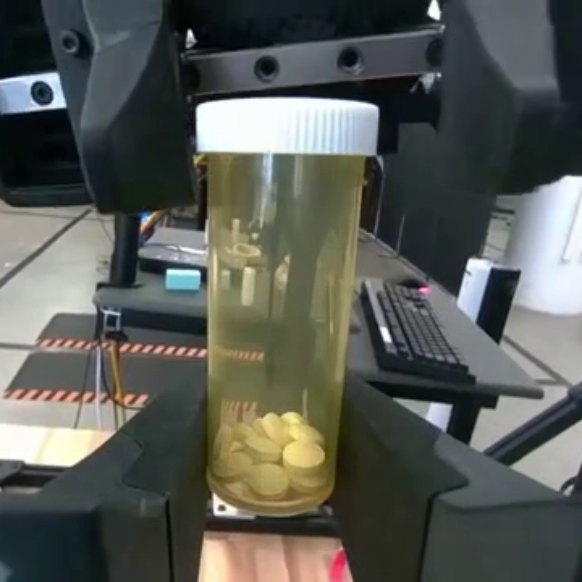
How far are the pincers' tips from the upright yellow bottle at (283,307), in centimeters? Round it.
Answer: 4 cm.
